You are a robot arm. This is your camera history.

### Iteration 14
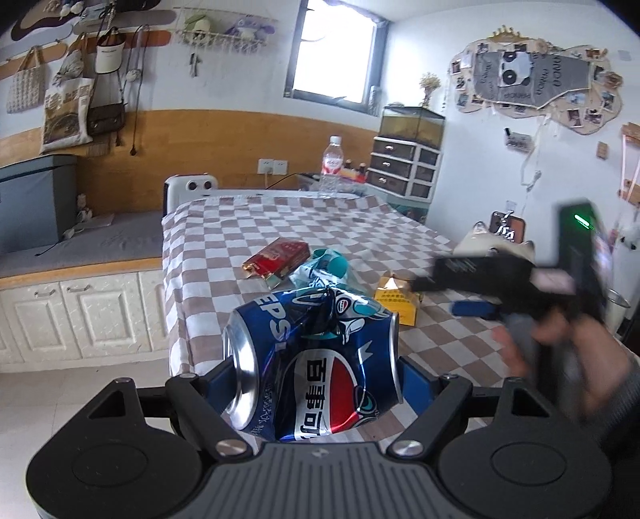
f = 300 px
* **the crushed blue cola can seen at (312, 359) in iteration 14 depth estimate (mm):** 129
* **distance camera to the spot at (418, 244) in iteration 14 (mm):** 668

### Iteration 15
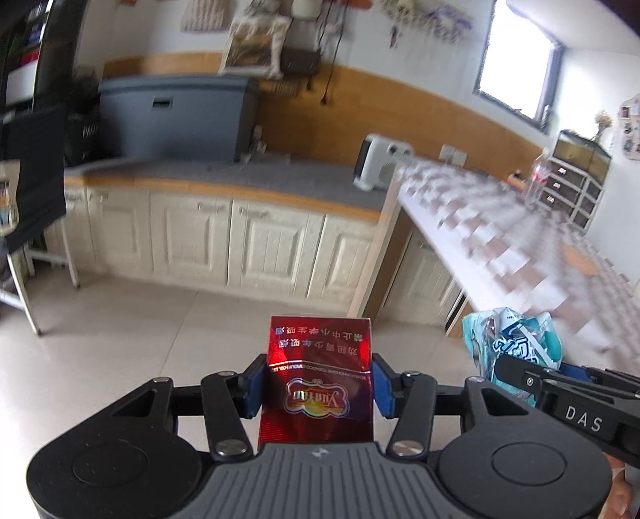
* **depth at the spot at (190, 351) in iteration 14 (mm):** 256
